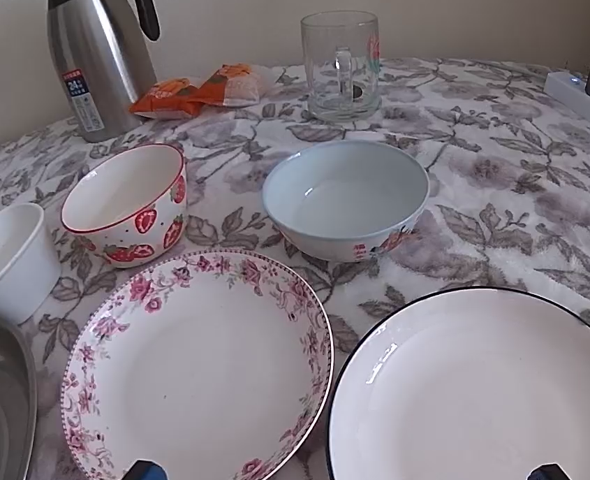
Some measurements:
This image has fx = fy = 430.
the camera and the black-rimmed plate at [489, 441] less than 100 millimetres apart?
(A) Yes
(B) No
(B)
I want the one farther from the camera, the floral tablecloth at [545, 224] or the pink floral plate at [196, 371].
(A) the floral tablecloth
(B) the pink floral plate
(A)
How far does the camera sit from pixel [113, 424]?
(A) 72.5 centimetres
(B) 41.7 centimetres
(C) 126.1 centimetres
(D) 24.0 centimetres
(D)
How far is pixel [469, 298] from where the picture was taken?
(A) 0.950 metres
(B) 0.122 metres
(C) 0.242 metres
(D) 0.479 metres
(C)
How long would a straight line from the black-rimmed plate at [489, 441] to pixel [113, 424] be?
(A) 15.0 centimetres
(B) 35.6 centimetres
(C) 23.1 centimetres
(C)
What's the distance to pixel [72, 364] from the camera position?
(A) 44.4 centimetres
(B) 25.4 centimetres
(B)
